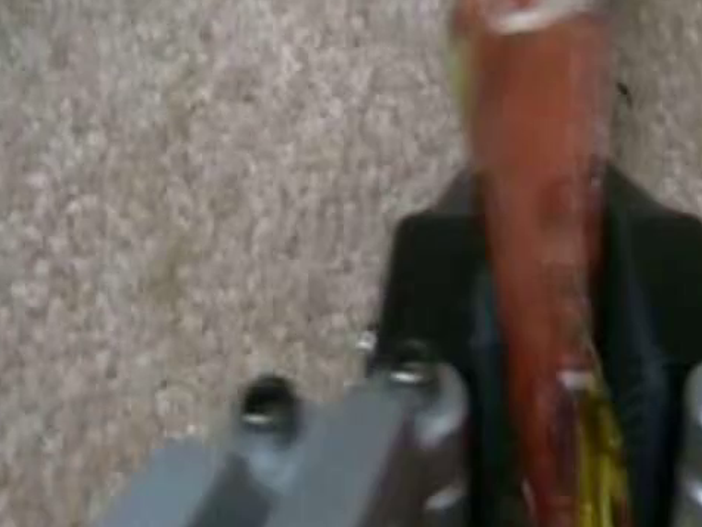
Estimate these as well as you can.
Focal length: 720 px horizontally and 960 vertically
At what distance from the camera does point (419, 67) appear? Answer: 14.7 centimetres
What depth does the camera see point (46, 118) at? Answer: 15.2 centimetres
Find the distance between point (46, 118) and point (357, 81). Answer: 6.0 centimetres
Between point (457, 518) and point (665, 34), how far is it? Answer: 9.7 centimetres
